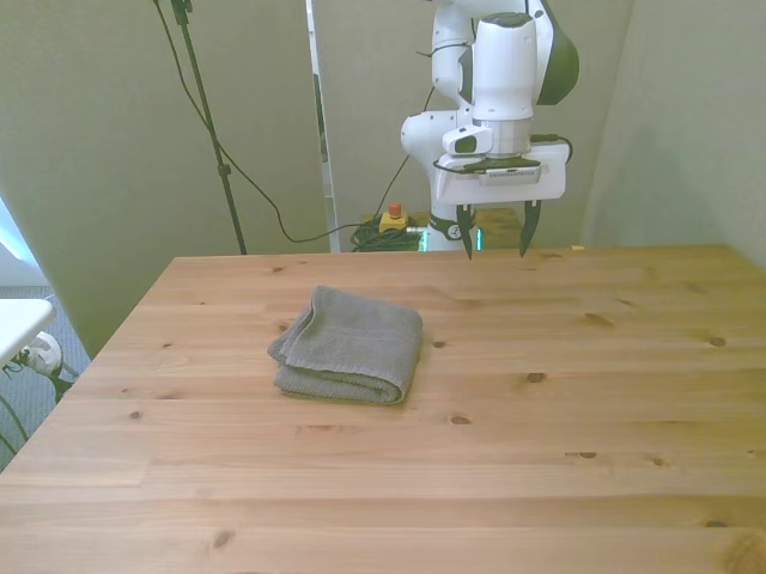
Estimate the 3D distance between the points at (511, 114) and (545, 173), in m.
0.114
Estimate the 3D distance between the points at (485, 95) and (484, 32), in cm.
7.6
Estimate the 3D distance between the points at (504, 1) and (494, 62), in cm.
25.6
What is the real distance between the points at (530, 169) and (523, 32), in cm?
18.6
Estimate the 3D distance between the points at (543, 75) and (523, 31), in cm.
11.1
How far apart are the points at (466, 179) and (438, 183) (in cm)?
4.2
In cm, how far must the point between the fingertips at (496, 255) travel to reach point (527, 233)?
6.1
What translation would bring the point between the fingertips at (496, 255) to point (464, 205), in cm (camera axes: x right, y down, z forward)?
-6.1, -7.5, -5.2
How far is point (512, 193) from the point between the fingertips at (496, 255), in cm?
11.3
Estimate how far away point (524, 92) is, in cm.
63.7
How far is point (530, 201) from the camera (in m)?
0.736
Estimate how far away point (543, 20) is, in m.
0.742
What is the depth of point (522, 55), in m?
0.613
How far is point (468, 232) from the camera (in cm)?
75.9
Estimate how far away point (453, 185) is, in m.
0.716
